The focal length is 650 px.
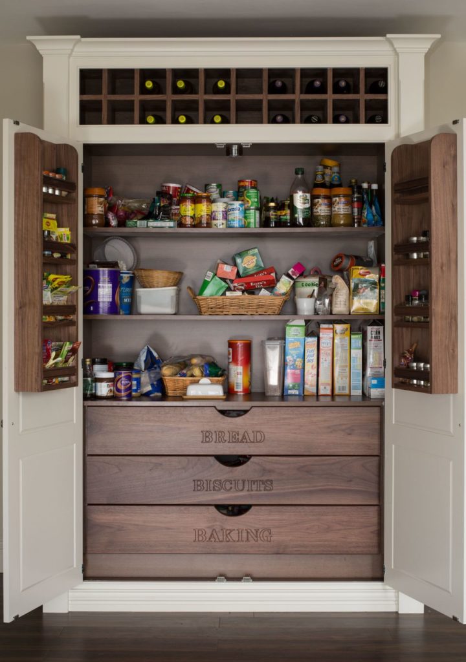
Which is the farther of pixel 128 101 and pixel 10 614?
pixel 128 101

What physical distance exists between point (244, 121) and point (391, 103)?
747 mm

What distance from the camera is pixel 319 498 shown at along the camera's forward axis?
115 inches

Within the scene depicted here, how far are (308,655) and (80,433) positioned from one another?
131 cm

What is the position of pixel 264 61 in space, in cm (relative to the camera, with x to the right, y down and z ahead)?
(14, -120, 290)

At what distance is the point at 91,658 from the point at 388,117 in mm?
2543

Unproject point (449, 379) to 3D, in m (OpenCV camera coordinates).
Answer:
(0.83, 0.18, 2.50)

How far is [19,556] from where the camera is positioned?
2551 millimetres

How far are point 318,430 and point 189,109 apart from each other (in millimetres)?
1611

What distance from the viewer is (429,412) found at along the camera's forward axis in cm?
266

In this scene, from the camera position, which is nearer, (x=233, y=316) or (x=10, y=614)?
(x=10, y=614)

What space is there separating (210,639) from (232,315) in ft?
4.48

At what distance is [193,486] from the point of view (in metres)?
2.92

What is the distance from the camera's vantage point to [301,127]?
2916 millimetres

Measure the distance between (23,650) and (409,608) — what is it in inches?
64.2

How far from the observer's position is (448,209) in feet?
8.19

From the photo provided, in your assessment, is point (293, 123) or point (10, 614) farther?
point (293, 123)

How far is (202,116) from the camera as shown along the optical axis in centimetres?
292

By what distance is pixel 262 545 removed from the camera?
2910 mm

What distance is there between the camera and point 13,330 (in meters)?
2.53

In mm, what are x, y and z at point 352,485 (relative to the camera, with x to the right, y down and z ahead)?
(532, 688, 2918)
